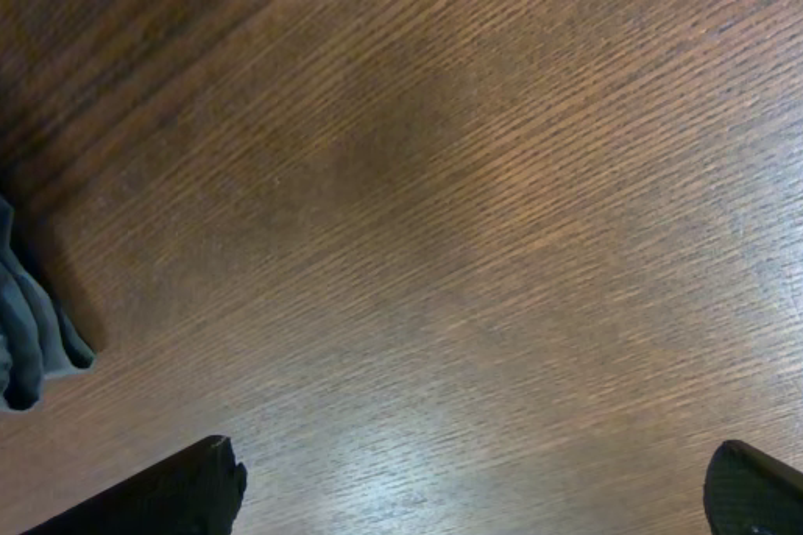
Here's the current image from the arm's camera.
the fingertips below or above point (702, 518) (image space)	Above.
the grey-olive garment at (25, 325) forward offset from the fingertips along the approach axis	118mm.
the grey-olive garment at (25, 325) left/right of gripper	Left.
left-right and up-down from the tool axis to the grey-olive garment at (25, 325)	196mm to the left / 38mm down.
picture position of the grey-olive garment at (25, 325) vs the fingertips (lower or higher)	Higher.
